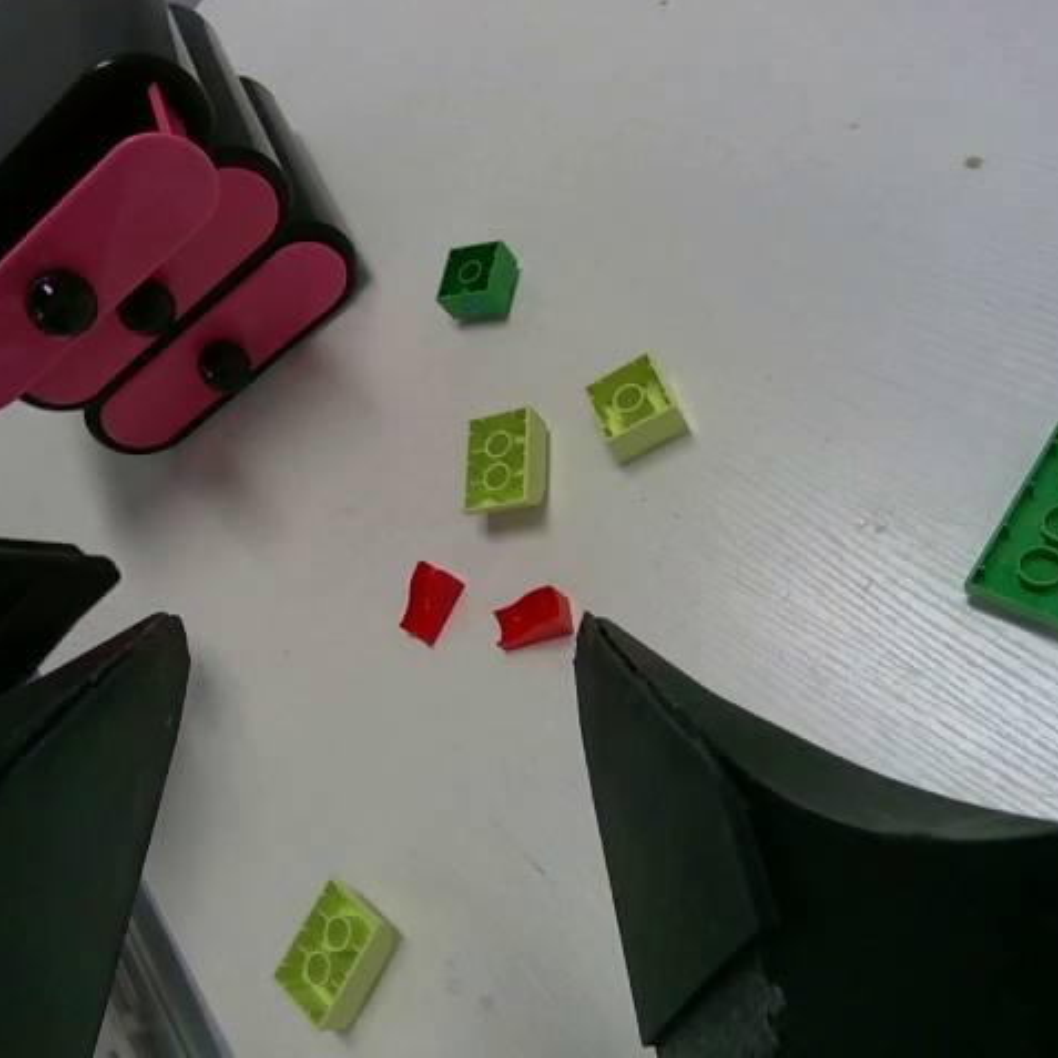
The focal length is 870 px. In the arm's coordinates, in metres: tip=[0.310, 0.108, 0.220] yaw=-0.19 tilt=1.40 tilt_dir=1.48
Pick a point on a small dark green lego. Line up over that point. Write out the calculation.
Small dark green lego: at (1041, 571)
Going straight down, the gripper lands at: (701, 820)
Offset right in the picture ≈ 0.120 m
Offset up in the picture ≈ 0.064 m
Picture right, in the arm's axes = (cos(yaw), sin(yaw)) = (cos(-0.19), sin(-0.19)) = (0.982, -0.189)
Picture up, in the arm's axes = (-sin(yaw), cos(yaw)) = (0.189, 0.982)
Move = offset right · picture right + offset up · picture up = 0.120 · (0.982, -0.189) + 0.064 · (0.189, 0.982) = (0.130, 0.040) m
New position = tip + move = (0.310, 0.108) + (0.130, 0.040) = (0.440, 0.148) m
Length of the move = √(0.130² + 0.040²) = 0.136 m
Already lined up (within 0.02 m)? 0.136 ≥ 0.02, so no
